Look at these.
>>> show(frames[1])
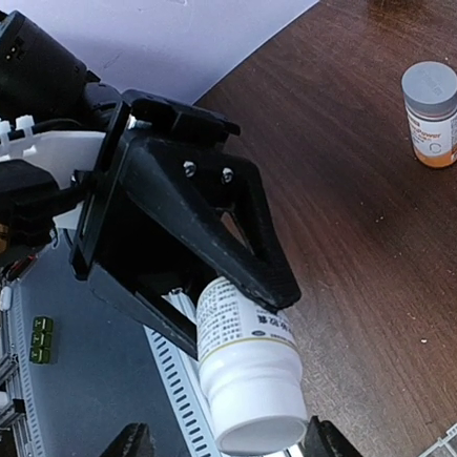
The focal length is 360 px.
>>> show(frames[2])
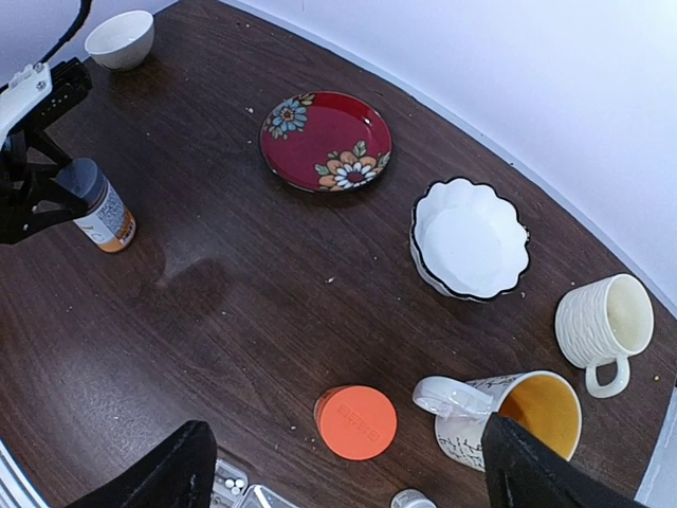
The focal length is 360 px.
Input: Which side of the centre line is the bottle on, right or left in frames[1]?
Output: right
